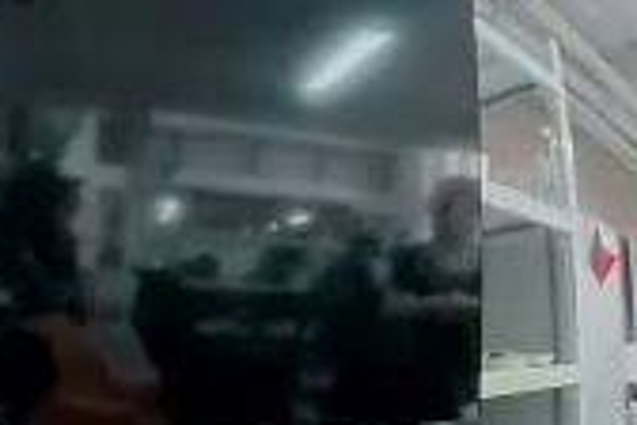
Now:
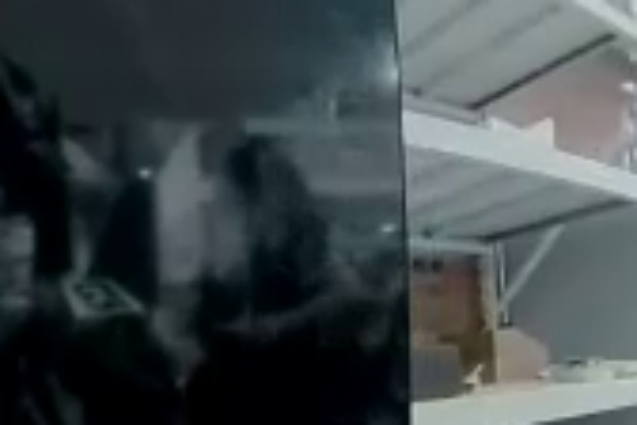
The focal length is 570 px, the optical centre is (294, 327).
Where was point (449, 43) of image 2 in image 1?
hidden
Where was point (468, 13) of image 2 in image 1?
hidden
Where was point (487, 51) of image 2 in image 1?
hidden
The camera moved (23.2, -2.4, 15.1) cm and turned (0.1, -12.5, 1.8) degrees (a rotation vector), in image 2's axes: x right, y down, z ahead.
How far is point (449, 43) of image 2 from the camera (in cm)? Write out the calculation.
In image 1: hidden, so can't triangulate
Estimated depth ≈ 135.3 cm
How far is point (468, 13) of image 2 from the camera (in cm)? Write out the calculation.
In image 1: hidden, so can't triangulate
Estimated depth ≈ 120.9 cm
